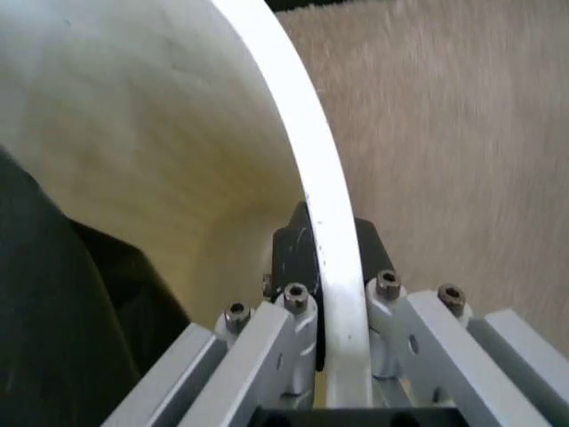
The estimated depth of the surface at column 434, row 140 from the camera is 38 cm.
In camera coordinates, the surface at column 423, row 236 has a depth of 37 cm.
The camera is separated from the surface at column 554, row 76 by 36 cm.
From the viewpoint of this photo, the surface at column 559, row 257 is 34 cm away.
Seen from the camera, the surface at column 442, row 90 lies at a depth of 38 cm.
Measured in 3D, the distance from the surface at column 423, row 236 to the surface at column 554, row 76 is 22 cm.
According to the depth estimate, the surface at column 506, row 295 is 34 cm from the camera.
